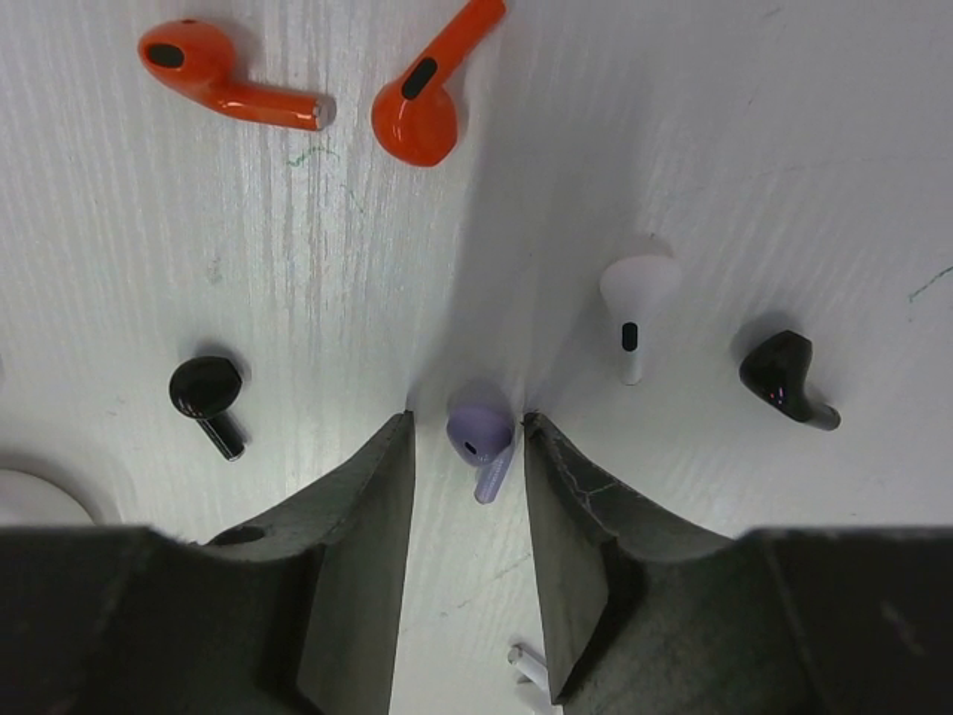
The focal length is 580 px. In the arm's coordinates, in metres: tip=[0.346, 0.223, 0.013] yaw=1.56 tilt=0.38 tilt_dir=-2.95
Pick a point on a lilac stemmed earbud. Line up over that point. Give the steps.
Lilac stemmed earbud: pixel (481, 431)
Where the gripper would land: (469, 425)
Error right in the picture ≈ 0.003 m
Error up in the picture ≈ 0.003 m
Picture right, in the arm's axes = (cos(yaw), sin(yaw)) = (cos(1.56), sin(1.56)) = (0.011, 1.000)
Picture up, in the arm's axes = (-sin(yaw), cos(yaw)) = (-1.000, 0.011)
Move = error right × picture right + error up × picture up = 0.003 × (0.011, 1.000) + 0.003 × (-1.000, 0.011) = (-0.003, 0.003) m
Target = tip + move = (0.346, 0.223) + (-0.003, 0.003) = (0.343, 0.226) m
Distance to move = √((-0.003)² + 0.003²) = 0.004 m
Lined up before moving (within 0.02 m)? 0.004 < 0.02, so yes
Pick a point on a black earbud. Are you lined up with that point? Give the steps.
Black earbud: pixel (772, 371)
Where the gripper would land: (469, 425)
Error right in the picture ≈ 0.068 m
Error up in the picture ≈ 0.024 m
Picture right, in the arm's axes = (cos(yaw), sin(yaw)) = (cos(1.56), sin(1.56)) = (0.011, 1.000)
Picture up, in the arm's axes = (-sin(yaw), cos(yaw)) = (-1.000, 0.011)
Move = error right × picture right + error up × picture up = 0.068 × (0.011, 1.000) + 0.024 × (-1.000, 0.011) = (-0.023, 0.068) m
Target = tip + move = (0.346, 0.223) + (-0.023, 0.068) = (0.323, 0.291) m
Distance to move = √((-0.023)² + 0.068²) = 0.072 m
Lined up (within 0.02 m)? 0.072 ≥ 0.02, so no
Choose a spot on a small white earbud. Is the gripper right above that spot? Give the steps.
Small white earbud: pixel (636, 286)
Where the gripper would land: (469, 425)
Error right in the picture ≈ 0.036 m
Error up in the picture ≈ 0.042 m
Picture right, in the arm's axes = (cos(yaw), sin(yaw)) = (cos(1.56), sin(1.56)) = (0.011, 1.000)
Picture up, in the arm's axes = (-sin(yaw), cos(yaw)) = (-1.000, 0.011)
Move = error right × picture right + error up × picture up = 0.036 × (0.011, 1.000) + 0.042 × (-1.000, 0.011) = (-0.042, 0.036) m
Target = tip + move = (0.346, 0.223) + (-0.042, 0.036) = (0.304, 0.259) m
Distance to move = √((-0.042)² + 0.036²) = 0.055 m
Lined up (within 0.02 m)? 0.055 ≥ 0.02, so no
